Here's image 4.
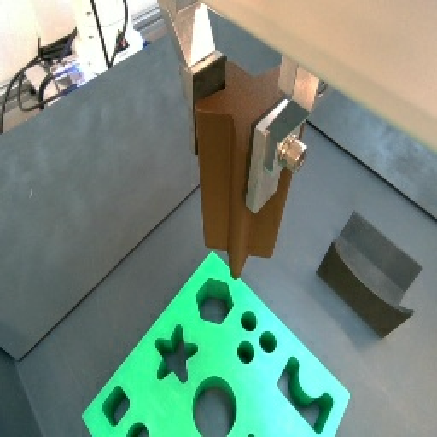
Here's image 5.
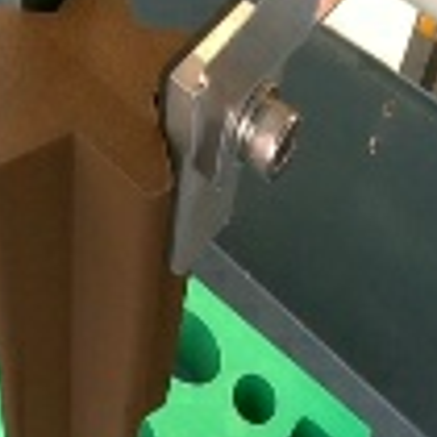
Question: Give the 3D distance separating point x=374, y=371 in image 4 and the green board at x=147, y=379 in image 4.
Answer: around 32.0 centimetres

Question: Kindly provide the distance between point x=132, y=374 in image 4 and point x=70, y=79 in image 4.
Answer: around 54.2 centimetres

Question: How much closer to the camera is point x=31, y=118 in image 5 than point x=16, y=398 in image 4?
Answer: 22.6 centimetres

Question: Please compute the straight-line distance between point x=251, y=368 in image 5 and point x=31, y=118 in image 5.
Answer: around 31.6 centimetres

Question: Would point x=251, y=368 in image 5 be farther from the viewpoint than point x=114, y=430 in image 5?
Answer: yes

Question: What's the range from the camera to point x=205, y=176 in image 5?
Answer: around 12.1 centimetres

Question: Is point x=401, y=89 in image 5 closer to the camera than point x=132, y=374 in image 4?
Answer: no

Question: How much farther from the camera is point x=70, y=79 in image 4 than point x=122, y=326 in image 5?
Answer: 48.9 centimetres

